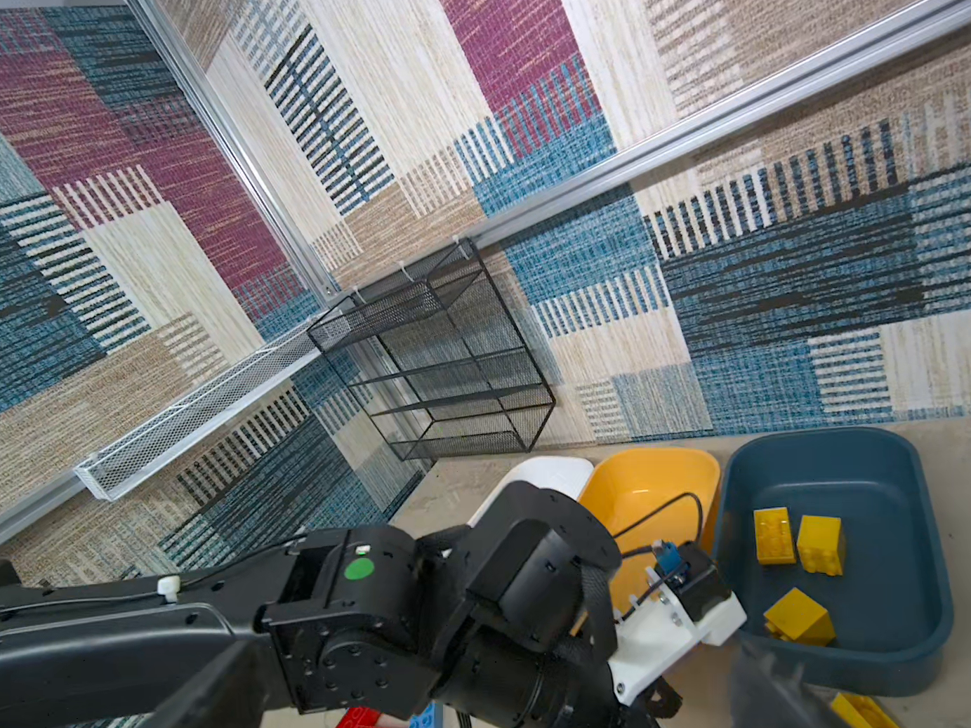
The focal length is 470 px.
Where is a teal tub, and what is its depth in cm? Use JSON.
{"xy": [853, 473], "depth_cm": 50.3}
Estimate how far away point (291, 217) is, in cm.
91.3
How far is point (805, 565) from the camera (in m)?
0.451
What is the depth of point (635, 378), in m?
0.737
